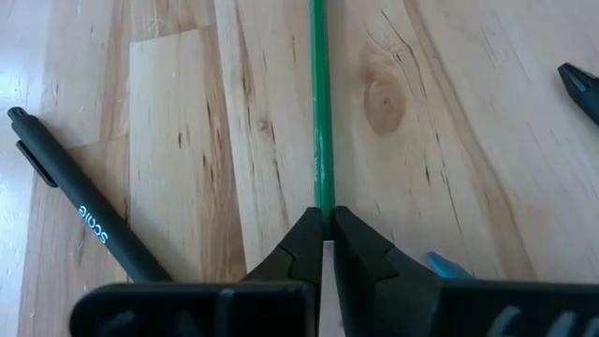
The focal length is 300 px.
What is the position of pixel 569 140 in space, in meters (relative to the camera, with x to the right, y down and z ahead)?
(0.102, -0.012, 0.114)

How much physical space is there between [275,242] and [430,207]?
59mm

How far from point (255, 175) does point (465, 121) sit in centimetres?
8.7

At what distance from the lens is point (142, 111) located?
135 mm

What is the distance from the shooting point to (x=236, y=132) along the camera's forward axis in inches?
5.03

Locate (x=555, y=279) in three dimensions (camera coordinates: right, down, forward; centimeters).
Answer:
(8.6, 3.7, 10.2)

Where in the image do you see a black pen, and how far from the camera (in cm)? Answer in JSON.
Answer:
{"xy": [89, 215], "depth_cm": 11.4}

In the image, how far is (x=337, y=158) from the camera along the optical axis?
121 mm

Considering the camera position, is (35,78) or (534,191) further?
(35,78)

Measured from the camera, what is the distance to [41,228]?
124 mm

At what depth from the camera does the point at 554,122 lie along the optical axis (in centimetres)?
11.7

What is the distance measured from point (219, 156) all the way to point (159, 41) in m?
0.068

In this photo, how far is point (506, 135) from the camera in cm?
11.7

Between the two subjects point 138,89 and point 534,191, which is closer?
point 534,191

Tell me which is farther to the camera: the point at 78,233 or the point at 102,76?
the point at 102,76

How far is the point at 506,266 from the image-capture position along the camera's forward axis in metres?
0.104

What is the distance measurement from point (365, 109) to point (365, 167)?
0.97 inches

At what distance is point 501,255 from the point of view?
0.106m
